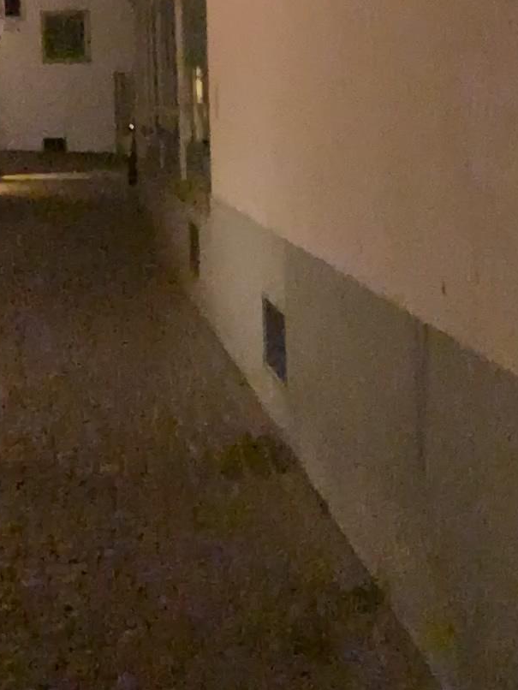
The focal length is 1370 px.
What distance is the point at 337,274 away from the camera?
4.50 meters

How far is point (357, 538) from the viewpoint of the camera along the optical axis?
4465 mm

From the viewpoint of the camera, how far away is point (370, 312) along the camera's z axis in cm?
417

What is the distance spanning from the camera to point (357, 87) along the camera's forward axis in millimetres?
4109

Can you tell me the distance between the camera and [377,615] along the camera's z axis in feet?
13.4

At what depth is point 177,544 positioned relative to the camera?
15.6ft

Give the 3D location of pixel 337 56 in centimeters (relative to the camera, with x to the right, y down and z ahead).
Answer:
(25, -92, 430)

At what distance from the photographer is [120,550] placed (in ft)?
15.6

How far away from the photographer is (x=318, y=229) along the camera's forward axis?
4.74 meters

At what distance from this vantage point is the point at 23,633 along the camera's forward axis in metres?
4.16
